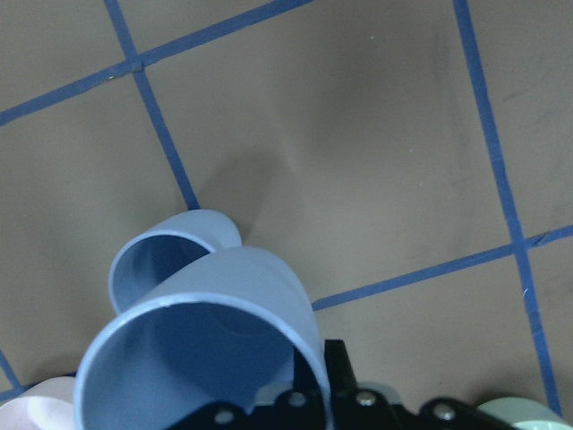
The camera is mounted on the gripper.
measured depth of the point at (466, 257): 34 cm.
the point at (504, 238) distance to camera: 34 cm.
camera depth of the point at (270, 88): 32 cm.
